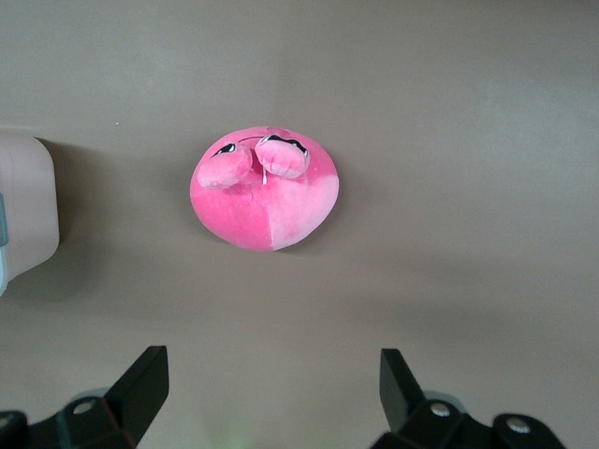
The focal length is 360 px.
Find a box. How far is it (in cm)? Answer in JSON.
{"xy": [22, 206], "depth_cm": 45.4}
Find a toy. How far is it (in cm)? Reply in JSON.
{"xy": [266, 192], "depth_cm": 39.5}
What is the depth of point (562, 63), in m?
0.488
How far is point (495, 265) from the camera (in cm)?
55.0
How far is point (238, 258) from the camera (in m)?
0.562
